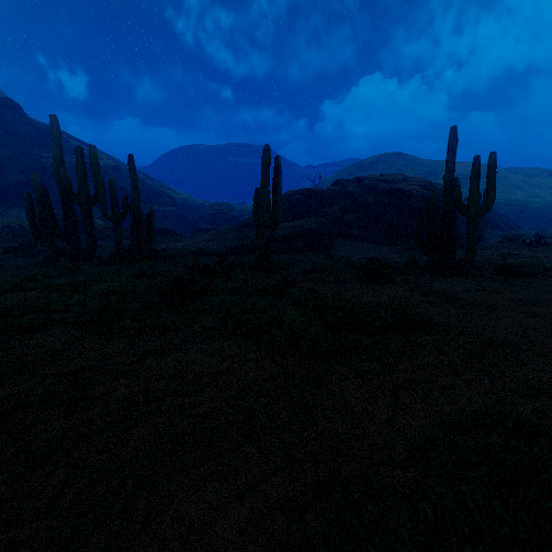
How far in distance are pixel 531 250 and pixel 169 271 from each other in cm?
1516

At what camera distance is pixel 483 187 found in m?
67.6

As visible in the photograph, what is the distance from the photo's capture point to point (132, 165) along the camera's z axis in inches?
521

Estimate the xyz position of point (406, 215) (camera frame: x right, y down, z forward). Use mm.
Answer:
(7596, -3493, 20223)

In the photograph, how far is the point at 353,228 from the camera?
69.3 feet

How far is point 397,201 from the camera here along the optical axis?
21.1 metres

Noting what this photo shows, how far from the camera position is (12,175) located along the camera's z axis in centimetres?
3946

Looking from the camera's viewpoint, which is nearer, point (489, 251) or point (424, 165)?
point (489, 251)

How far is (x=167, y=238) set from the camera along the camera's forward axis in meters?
25.7

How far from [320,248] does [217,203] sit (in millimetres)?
36071

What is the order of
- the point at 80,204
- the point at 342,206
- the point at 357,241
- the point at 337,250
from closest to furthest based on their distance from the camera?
the point at 80,204, the point at 337,250, the point at 357,241, the point at 342,206

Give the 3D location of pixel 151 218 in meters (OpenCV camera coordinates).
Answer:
(-4.72, -2.16, 13.79)

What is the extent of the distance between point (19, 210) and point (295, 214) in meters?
29.8

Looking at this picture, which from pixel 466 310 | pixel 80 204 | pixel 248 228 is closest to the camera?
pixel 466 310

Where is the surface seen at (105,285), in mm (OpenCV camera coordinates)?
(-3660, 223, 7766)

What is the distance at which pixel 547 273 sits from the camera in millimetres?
8989

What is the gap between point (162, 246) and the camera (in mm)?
21620

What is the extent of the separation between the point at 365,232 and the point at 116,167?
138 feet

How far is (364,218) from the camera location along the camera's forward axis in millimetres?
21409

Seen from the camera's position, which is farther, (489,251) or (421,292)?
(489,251)

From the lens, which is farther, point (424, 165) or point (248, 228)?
point (424, 165)

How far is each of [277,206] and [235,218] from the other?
1396 inches

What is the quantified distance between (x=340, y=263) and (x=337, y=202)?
13.5 meters
